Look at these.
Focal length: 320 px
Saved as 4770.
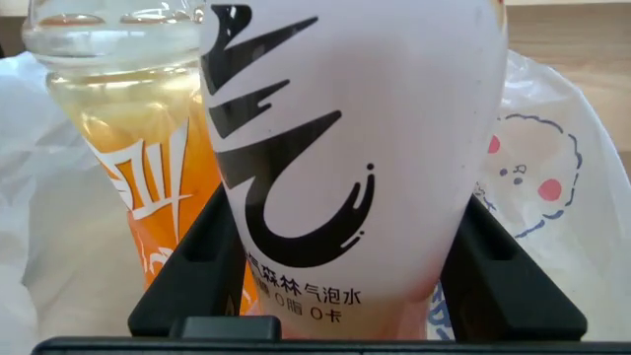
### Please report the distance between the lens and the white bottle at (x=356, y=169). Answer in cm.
5.9 centimetres.

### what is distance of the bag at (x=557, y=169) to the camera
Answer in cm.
13.9 centimetres.

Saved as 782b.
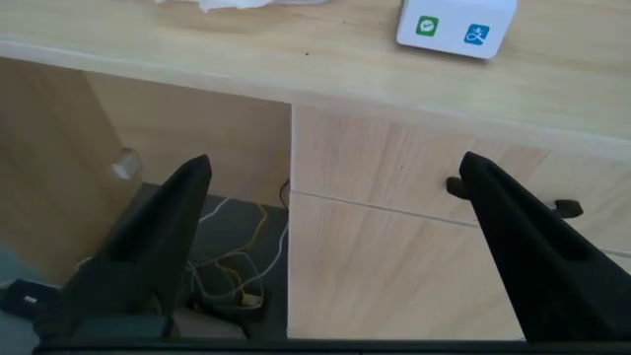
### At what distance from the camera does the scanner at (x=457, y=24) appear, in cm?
29.5 centimetres.

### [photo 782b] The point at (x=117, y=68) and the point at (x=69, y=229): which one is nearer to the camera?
The point at (x=117, y=68).

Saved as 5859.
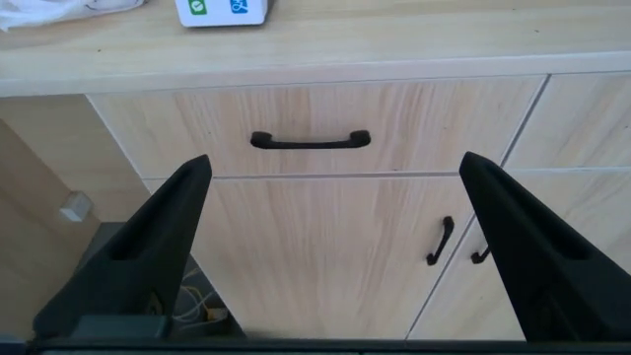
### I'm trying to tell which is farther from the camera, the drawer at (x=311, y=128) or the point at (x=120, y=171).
The point at (x=120, y=171).

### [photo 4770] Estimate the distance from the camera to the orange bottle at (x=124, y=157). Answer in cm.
11.6 centimetres.

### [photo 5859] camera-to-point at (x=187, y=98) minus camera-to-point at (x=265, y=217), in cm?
-18.3 centimetres.

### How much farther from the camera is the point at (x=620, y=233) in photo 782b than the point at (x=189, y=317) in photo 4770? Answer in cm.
31.2 centimetres.

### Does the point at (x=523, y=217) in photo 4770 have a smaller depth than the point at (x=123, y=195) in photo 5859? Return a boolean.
True

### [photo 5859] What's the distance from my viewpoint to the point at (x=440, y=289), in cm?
68.0 centimetres.

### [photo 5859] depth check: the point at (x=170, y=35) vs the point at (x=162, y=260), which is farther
The point at (x=170, y=35).

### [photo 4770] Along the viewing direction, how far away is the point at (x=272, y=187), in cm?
6.6 centimetres.

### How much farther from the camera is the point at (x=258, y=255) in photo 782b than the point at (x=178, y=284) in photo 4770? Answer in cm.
110.9 centimetres.

